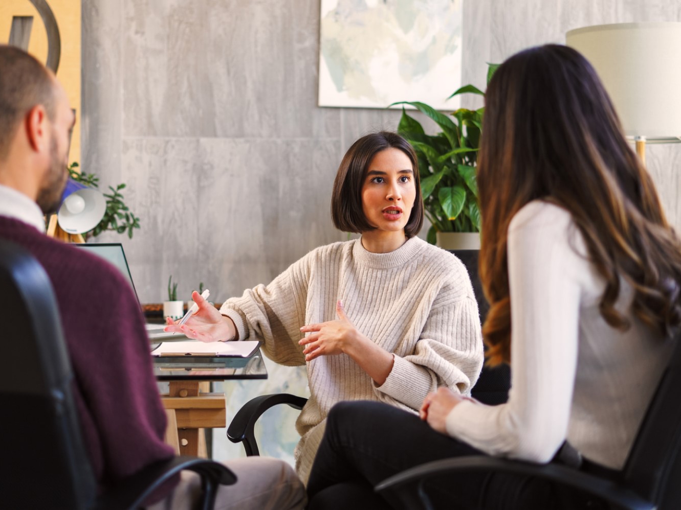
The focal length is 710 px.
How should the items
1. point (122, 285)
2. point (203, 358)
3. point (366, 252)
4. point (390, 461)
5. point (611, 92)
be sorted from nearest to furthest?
1. point (122, 285)
2. point (390, 461)
3. point (203, 358)
4. point (366, 252)
5. point (611, 92)

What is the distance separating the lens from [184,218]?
11.9 ft

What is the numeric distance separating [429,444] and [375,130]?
6.91 feet

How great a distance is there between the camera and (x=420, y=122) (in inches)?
148

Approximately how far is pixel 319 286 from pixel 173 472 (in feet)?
3.91

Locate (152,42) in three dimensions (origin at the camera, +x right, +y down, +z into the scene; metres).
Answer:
(-0.95, -1.08, 3.56)

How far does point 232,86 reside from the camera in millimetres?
3626

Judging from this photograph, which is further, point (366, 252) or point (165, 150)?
point (165, 150)

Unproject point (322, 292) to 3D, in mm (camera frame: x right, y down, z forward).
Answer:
(-56, 118, 2218)

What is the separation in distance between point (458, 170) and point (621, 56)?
2.74 ft

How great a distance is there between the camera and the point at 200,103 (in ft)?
11.9

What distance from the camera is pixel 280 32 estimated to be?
3.62m

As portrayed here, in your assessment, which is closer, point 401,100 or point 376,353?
point 376,353

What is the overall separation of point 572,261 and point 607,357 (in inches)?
7.5

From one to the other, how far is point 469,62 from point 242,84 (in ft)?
3.95

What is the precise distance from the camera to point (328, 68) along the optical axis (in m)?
3.64

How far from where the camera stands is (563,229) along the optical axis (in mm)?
1129

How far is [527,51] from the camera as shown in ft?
4.11

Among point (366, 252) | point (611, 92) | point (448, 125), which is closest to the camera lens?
point (366, 252)

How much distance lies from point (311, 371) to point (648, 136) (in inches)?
61.0

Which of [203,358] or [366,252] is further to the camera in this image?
[366,252]

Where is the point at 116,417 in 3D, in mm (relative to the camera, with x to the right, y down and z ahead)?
(-329, 239, 1035)

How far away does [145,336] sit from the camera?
43.7 inches
